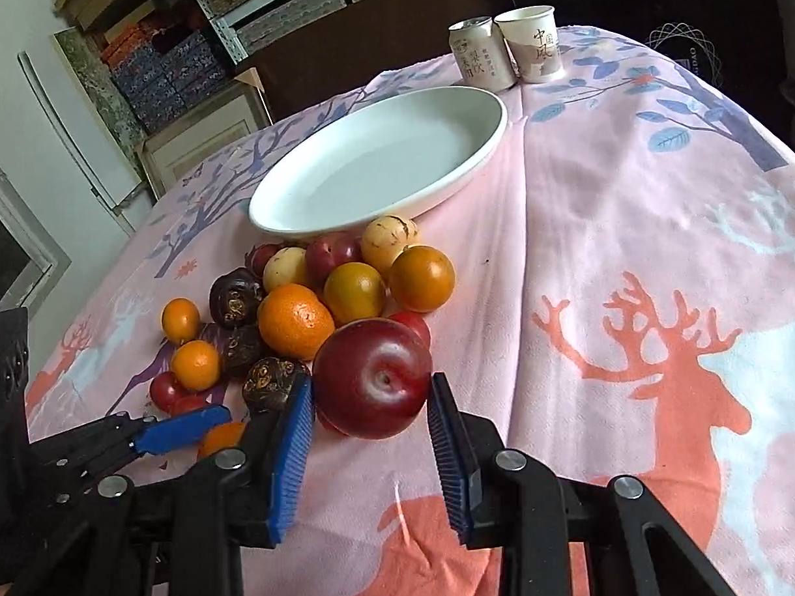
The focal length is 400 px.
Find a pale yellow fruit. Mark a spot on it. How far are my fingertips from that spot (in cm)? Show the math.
Where the fingertips would meet: pixel (375, 394), depth ≈ 12.9 cm
Pale yellow fruit: pixel (389, 234), depth ≈ 24.4 cm
Ahead = object depth - fingertip depth = 24.4 - 12.9 = 11.5 cm
Right of the fingertips ≈ 0.9 cm
Down from the fingertips ≈ -6.6 cm
Distance = sqrt(ahead^2 + right^2 + down^2) = sqrt(11.5^2 + 0.9^2 + (-6.6)^2) = 13.3 cm
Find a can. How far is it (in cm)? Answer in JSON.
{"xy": [476, 40], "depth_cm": 38.0}
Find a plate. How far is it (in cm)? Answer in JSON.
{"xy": [400, 155], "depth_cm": 38.7}
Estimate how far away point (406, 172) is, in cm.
35.4
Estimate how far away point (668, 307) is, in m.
0.158
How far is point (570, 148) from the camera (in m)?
0.277
